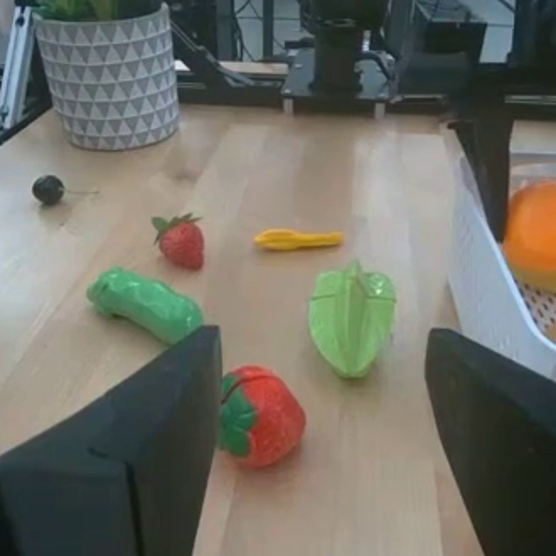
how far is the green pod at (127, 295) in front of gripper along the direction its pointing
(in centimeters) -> About 21.3 centimeters.
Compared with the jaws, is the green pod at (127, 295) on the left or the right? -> Left.
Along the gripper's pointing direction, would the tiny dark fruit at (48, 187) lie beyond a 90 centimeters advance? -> No.
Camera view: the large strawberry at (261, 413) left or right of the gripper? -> Left.
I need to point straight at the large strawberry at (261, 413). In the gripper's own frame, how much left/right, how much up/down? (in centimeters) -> 1.4 centimeters left / 8.8 centimeters down.
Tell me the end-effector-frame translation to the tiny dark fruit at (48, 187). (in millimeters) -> 199 millimeters left / 38 millimeters down / 365 millimeters forward.
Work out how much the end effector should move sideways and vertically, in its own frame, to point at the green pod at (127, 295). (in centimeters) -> 9.7 centimeters left / 7.3 centimeters down.
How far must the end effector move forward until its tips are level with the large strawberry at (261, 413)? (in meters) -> About 0.112 meters.
